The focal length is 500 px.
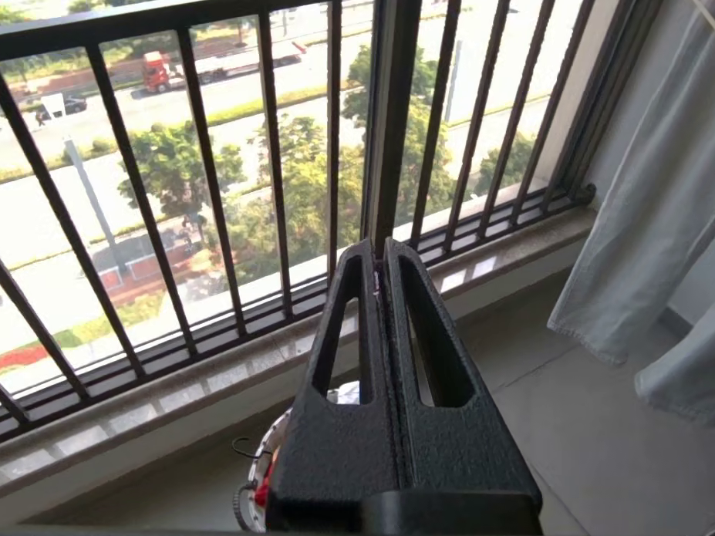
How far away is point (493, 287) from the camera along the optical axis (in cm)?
157.8

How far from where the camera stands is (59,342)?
3.309ft

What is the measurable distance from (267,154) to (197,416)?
65.1cm

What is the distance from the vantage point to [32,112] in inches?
28.48

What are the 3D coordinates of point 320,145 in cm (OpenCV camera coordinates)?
(-8.2, -25.9, 107.3)

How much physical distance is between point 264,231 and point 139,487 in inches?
31.25

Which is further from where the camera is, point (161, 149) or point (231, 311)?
point (231, 311)

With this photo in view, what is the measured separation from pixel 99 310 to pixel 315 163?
549 mm

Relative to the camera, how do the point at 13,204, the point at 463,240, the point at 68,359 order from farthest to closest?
1. the point at 463,240
2. the point at 68,359
3. the point at 13,204

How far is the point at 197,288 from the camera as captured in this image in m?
1.138

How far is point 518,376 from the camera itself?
163.1 centimetres

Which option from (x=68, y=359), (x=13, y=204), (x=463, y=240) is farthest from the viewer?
(x=463, y=240)

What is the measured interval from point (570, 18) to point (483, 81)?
267 mm

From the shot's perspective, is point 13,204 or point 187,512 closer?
point 13,204

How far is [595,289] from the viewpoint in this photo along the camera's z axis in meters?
1.133

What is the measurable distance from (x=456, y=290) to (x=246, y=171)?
734 millimetres

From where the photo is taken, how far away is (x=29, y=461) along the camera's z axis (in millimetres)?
1045

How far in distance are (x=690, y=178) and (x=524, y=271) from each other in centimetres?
75.0

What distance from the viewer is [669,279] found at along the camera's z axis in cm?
97.0

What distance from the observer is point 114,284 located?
3.269 feet

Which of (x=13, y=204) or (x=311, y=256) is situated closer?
(x=13, y=204)

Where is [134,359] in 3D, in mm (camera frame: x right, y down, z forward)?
(-512, 210, 1120)

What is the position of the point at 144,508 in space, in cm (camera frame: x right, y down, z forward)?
(-56.7, 63.9, 128.9)
